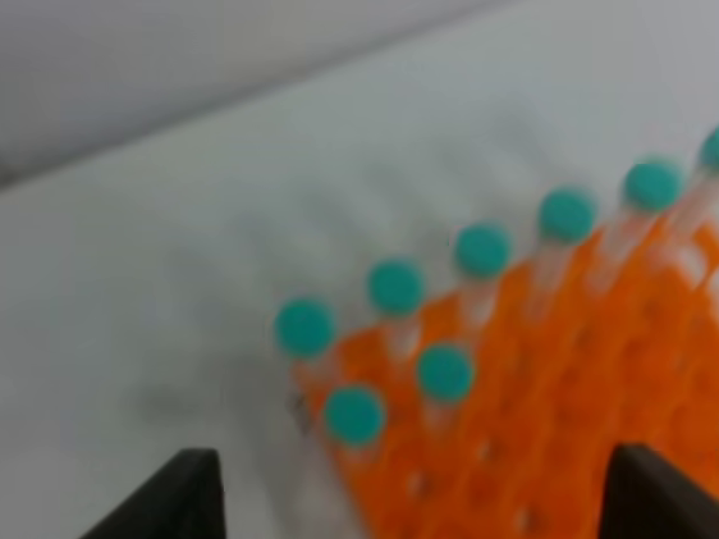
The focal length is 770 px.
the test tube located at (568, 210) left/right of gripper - Right.
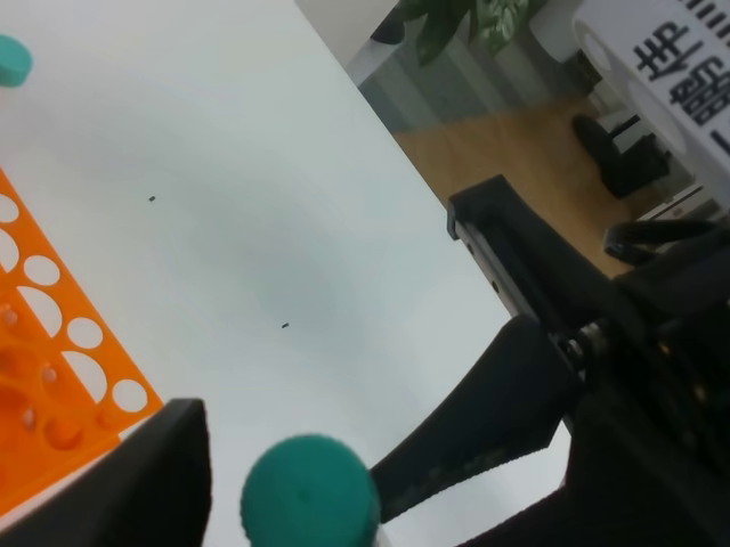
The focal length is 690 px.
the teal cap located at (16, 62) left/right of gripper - Left.
